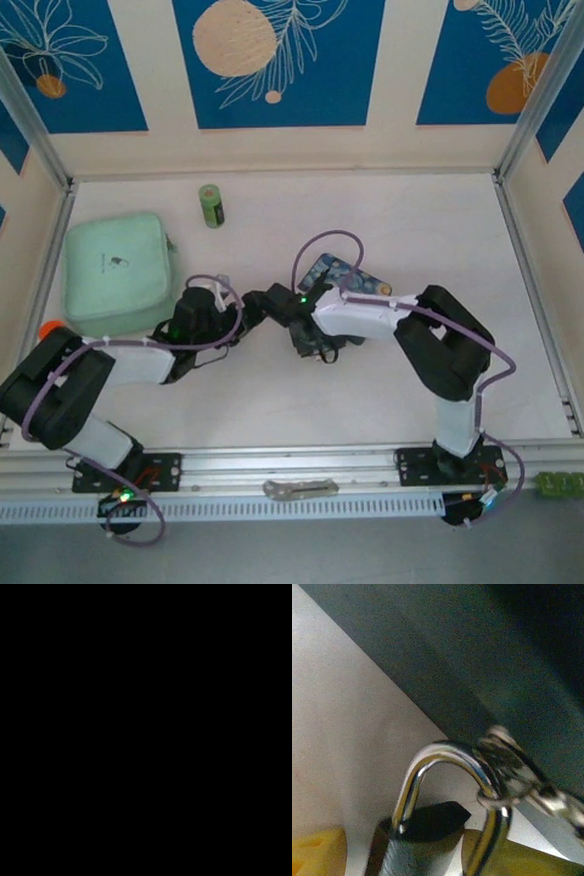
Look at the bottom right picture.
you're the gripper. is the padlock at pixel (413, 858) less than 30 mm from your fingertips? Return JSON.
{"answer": true}
